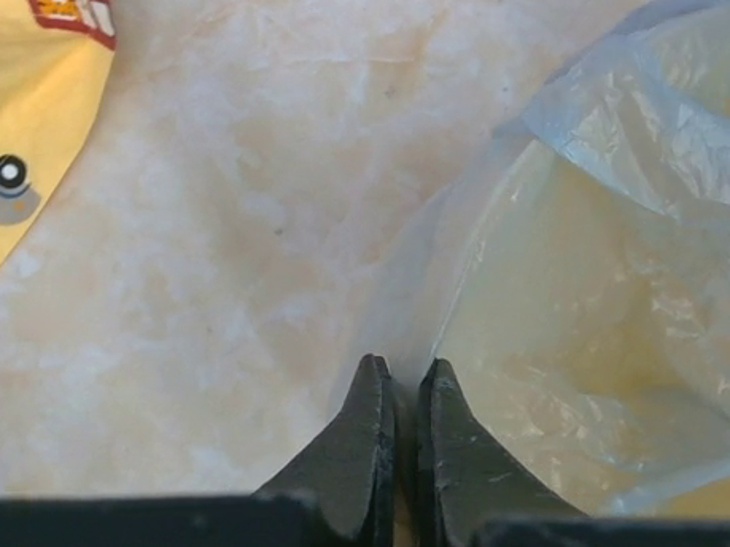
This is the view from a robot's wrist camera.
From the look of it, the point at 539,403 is 0.196 meters from the camera.
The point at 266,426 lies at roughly 0.365 meters from the camera.
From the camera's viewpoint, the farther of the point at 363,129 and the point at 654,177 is the point at 363,129.
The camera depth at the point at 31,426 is 0.358 meters.
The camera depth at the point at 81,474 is 0.357 meters.
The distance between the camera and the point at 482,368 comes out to 0.183 meters.
